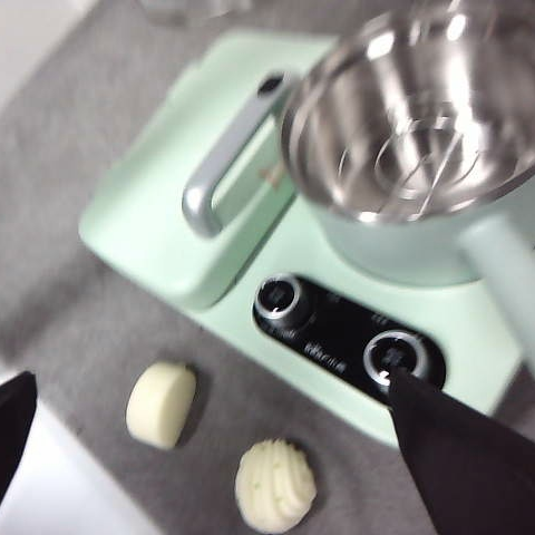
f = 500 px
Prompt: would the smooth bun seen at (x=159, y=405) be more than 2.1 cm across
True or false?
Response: True.

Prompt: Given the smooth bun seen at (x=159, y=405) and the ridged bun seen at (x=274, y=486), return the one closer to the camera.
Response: The closer one is the ridged bun.

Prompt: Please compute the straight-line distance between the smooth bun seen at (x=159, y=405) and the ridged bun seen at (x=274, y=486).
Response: That's roughly 10.4 cm.

